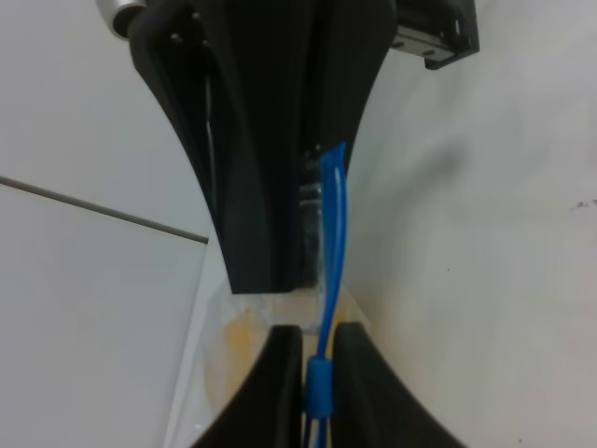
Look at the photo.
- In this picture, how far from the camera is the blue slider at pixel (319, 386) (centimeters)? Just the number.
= 10.8
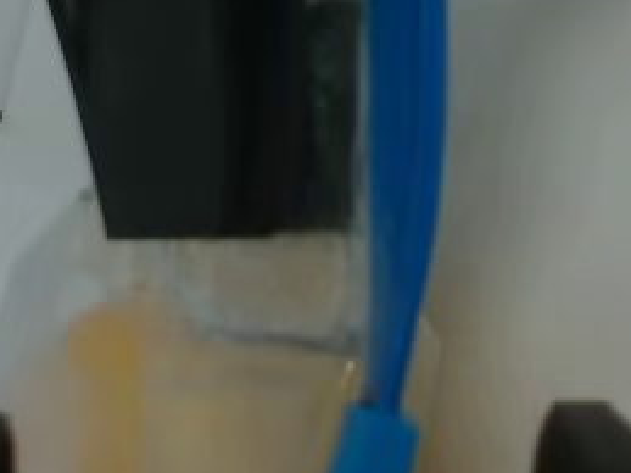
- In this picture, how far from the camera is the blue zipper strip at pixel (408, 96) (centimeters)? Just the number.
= 11.8
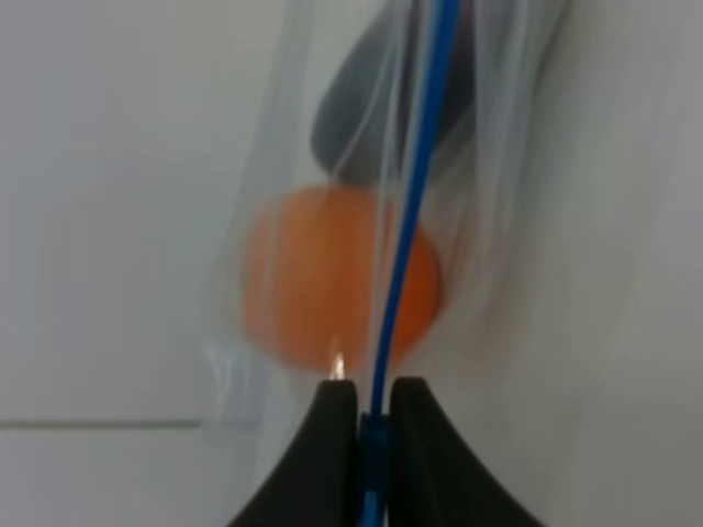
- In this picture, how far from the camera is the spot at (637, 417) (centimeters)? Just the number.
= 19.2
